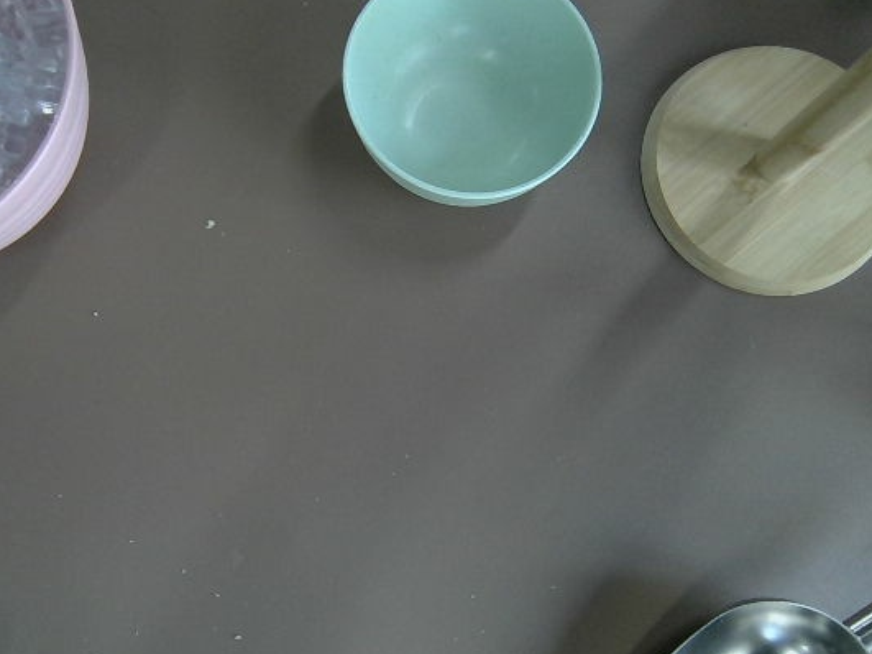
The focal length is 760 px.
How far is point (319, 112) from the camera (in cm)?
44.6
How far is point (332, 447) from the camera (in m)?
0.418
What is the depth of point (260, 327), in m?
0.427
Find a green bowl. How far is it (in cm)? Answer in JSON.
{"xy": [472, 91], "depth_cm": 44.1}
